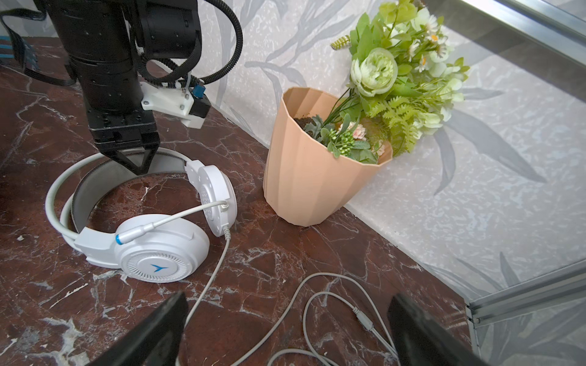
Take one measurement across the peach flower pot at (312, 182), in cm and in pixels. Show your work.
Actual span ≈ 16.2 cm
Edge pixels: (274, 124), (350, 198)
Span in the image = √((350 − 274)² + (198 − 124)²) = 106 px
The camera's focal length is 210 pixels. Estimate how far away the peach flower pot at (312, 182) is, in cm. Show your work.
Depth = focal length × actual span / span in the image = 210 × 16.2 / 106 = 32.1 cm
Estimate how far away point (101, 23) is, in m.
0.176
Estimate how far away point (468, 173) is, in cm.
38.5
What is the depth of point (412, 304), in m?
0.081
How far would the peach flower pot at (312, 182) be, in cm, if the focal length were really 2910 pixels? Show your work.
Depth = focal length × actual span / span in the image = 2910 × 16.2 / 106 = 444.7 cm
